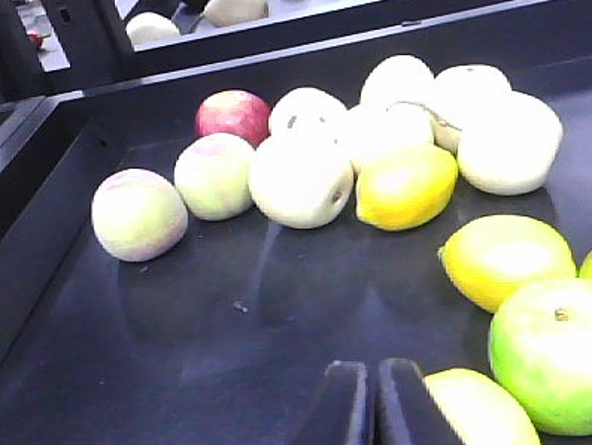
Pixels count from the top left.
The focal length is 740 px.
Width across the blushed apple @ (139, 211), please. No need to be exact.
About 7 centimeters, judging by the image.
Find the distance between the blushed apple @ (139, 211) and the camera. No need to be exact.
Close to 60 centimeters.
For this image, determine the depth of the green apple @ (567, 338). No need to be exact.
Depth: 36 centimeters.
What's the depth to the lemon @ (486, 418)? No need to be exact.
Close to 35 centimeters.
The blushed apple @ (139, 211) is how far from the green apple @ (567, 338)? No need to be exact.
~38 centimeters
